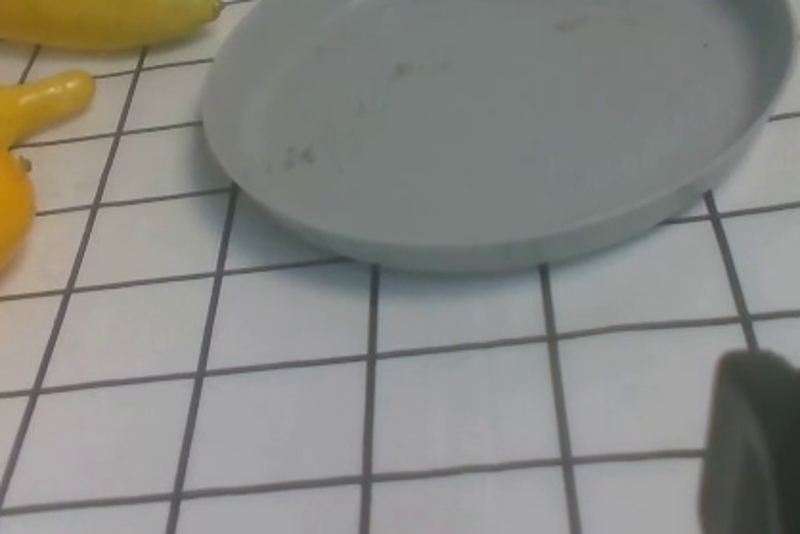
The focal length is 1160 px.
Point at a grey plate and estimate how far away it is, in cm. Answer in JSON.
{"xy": [496, 87], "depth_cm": 38.9}
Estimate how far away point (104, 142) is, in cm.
41.7
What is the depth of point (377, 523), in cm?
27.5
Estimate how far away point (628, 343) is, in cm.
30.0
